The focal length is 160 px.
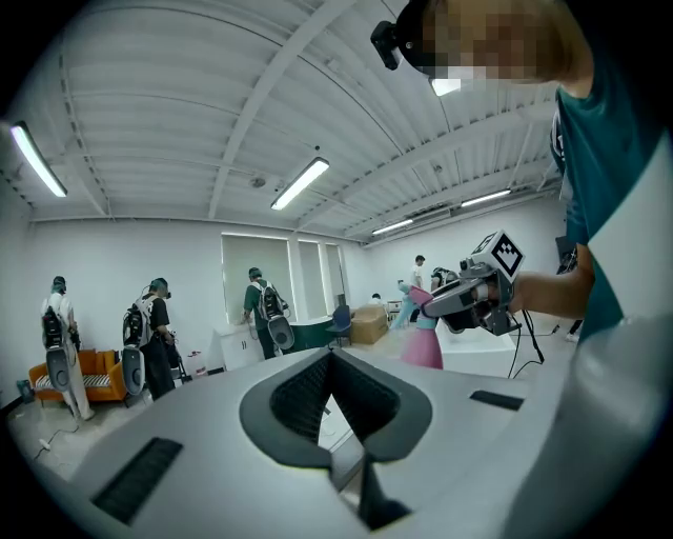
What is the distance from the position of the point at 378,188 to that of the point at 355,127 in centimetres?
154.1

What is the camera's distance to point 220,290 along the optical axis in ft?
8.53

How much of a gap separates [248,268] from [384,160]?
10.614 ft

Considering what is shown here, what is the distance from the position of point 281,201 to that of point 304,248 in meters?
2.09

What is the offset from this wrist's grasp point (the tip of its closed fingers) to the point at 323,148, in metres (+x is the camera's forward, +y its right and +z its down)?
(1.638, -0.183, -1.621)

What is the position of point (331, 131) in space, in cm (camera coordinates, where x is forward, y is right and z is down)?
(147.7, -6.0, -160.5)

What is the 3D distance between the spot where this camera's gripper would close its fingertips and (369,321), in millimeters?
3239

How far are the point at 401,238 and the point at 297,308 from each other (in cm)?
383.4

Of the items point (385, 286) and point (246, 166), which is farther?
point (385, 286)

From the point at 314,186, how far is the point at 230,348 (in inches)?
119.94

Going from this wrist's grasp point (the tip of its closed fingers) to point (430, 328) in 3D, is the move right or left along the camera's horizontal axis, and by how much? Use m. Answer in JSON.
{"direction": "right", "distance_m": 0.136}

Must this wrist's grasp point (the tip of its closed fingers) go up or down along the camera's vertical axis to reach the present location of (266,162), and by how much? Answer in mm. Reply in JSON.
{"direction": "up", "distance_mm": 1493}

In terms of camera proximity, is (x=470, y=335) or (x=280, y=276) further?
(x=280, y=276)

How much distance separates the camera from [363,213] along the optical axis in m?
3.91

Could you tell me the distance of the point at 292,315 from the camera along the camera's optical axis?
3.73 m

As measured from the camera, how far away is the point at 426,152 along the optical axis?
68.34 inches

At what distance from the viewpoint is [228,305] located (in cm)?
267.3

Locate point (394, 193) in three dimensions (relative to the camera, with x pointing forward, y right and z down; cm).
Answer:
(311.2, 124.8, -166.9)

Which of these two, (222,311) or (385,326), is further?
(385,326)

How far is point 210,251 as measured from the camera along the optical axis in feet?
8.39

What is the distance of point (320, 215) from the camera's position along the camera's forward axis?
3285 millimetres

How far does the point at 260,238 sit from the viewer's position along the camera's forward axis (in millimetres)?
3398

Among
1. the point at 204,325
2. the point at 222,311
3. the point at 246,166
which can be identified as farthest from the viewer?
the point at 222,311

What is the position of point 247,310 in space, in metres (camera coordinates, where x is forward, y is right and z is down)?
(2.294, -1.423, 0.632)

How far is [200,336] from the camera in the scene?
214.0cm

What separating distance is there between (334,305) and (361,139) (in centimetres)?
410.0

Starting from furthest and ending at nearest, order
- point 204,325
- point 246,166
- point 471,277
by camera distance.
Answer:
point 204,325
point 246,166
point 471,277
